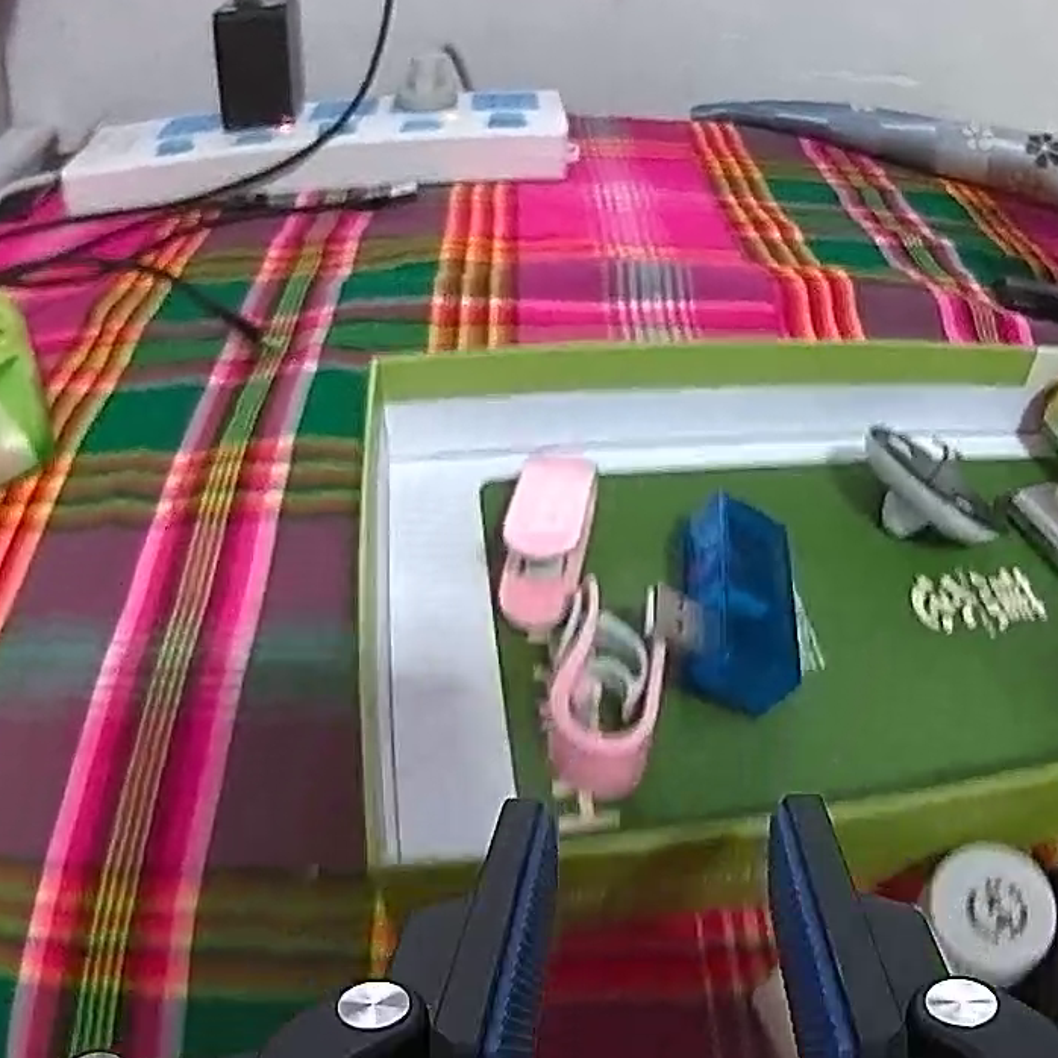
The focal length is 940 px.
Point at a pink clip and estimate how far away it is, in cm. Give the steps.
Location: (550, 508)
Edge pixels: (527, 634), (559, 455)
Size in pixels = sqrt((559 - 527)^2 + (634 - 455)^2) = 182 px
Real size: about 4.4 cm
Distance = focal length * real size / size in pixels = 940 * 4.4 / 182 = 22.7 cm
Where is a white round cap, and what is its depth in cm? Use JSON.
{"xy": [989, 898], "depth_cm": 16.0}
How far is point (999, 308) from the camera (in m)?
0.37
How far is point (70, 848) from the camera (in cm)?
16.4
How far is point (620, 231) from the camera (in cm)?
38.1
